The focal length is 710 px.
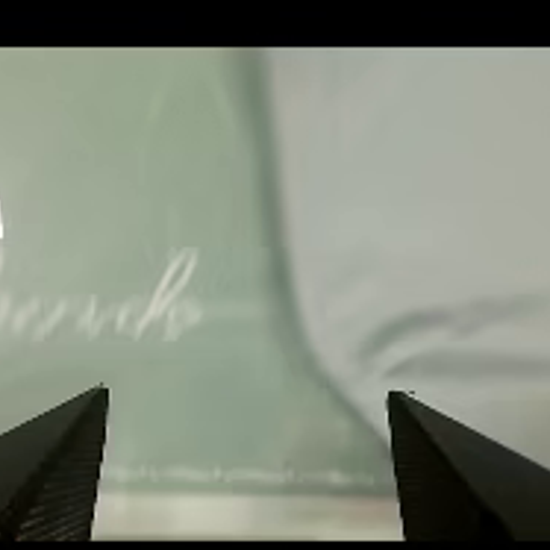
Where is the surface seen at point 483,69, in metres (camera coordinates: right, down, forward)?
(0.064, -0.063, 0.220)

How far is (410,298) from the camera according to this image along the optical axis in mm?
276

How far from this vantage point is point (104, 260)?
0.255 m

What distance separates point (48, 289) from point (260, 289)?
3.13 inches

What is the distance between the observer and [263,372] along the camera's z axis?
0.979ft

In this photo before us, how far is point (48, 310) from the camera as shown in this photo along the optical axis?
0.881 feet

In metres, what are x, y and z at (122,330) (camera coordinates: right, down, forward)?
(-0.061, 0.022, 0.278)

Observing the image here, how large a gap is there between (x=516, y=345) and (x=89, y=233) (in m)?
0.179

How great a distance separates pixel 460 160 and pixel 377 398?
4.80 inches

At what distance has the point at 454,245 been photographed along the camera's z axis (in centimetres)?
26.0

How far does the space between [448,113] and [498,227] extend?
5.2cm

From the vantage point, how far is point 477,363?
0.996 ft

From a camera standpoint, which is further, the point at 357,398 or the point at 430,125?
the point at 357,398

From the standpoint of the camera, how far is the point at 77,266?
0.841 ft

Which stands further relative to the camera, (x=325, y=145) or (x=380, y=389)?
(x=380, y=389)

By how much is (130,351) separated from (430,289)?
0.400ft

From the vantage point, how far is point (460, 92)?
22.3 centimetres

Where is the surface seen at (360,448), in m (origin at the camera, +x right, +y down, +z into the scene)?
(0.041, 0.084, 0.338)

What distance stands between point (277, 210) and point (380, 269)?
0.048 meters

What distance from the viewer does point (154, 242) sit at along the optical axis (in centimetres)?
25.2
